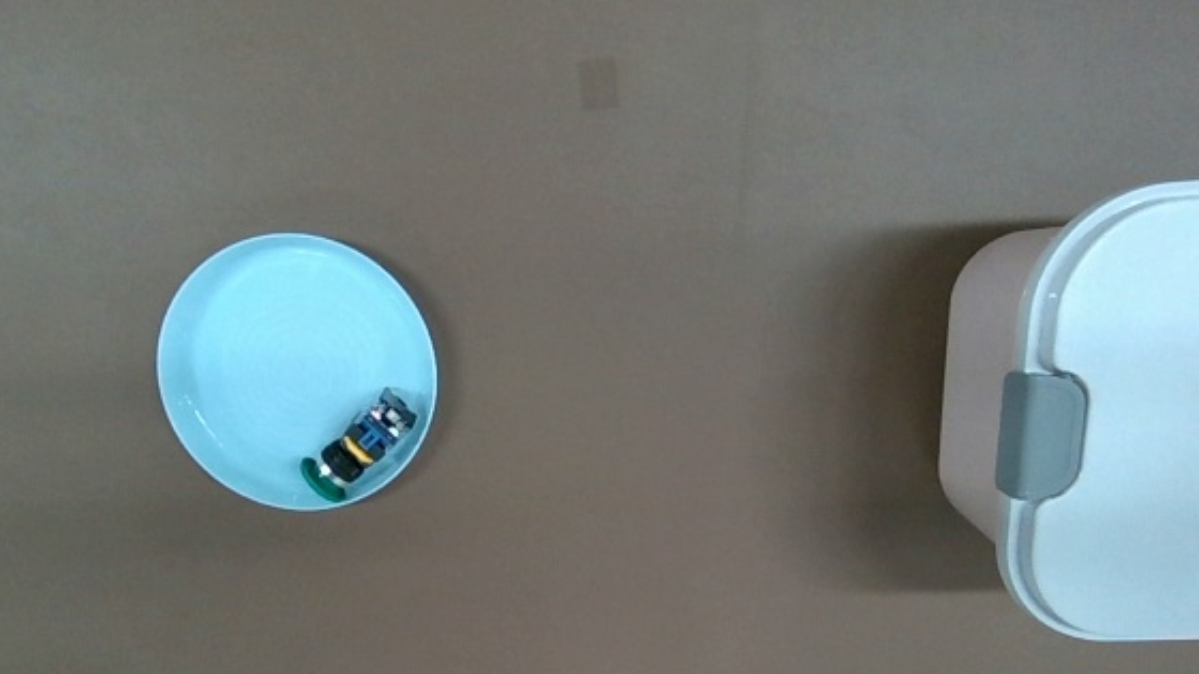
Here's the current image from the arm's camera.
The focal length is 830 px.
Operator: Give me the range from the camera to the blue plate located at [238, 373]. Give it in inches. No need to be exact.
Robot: about 22 in
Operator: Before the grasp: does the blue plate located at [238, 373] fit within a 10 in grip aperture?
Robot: yes
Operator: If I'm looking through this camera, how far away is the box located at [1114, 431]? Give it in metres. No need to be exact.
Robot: about 0.41 m
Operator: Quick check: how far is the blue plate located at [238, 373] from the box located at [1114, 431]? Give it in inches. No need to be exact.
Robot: about 20 in
